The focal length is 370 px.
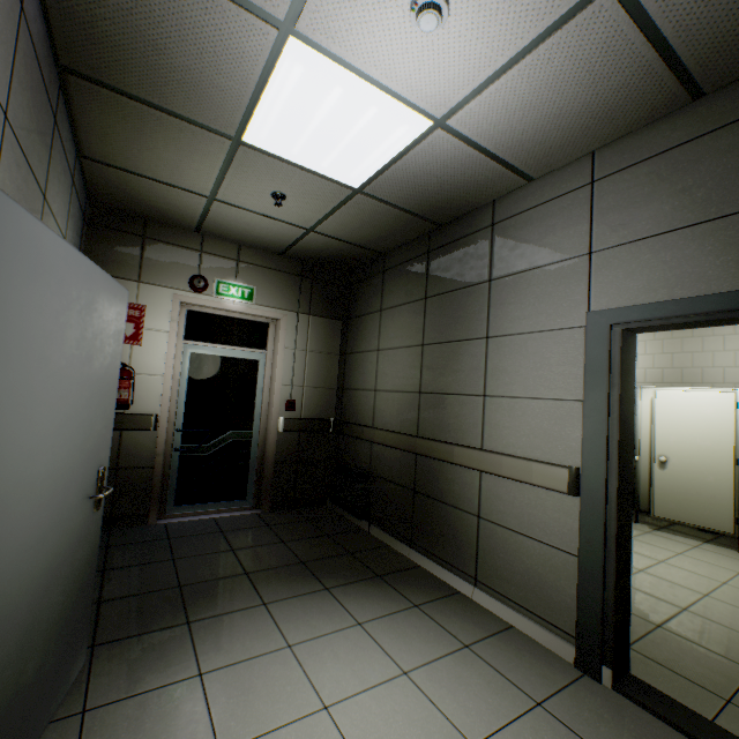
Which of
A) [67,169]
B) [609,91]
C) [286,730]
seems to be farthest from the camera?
[67,169]

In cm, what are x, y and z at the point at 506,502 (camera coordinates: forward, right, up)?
(279, 103, -101)

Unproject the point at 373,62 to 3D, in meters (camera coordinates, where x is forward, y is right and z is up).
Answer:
(1.94, 0.02, 1.61)

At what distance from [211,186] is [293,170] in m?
0.86

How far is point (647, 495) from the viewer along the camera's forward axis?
523 cm

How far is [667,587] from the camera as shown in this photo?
11.1 ft

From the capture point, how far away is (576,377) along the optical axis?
8.01 ft

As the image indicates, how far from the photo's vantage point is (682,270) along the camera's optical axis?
202 cm

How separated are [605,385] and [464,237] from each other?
6.09 ft

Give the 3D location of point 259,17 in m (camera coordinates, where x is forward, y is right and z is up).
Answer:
(1.75, -0.52, 1.67)

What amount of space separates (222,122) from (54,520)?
247 cm

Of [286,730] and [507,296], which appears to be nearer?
[286,730]

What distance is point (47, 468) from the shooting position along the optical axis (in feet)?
4.62

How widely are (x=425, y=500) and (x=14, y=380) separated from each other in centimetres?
313

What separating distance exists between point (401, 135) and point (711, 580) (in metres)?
4.91

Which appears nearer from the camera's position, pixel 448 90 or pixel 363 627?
pixel 448 90

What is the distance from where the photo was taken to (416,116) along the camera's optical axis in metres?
2.28

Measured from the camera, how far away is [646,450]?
530 cm

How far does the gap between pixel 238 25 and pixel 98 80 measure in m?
1.04

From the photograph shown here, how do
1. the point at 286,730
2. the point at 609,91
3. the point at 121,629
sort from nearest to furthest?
1. the point at 286,730
2. the point at 609,91
3. the point at 121,629

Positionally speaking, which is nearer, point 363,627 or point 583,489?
point 583,489

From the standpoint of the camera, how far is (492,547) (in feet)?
9.37

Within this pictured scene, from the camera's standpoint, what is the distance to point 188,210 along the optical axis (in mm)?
3756
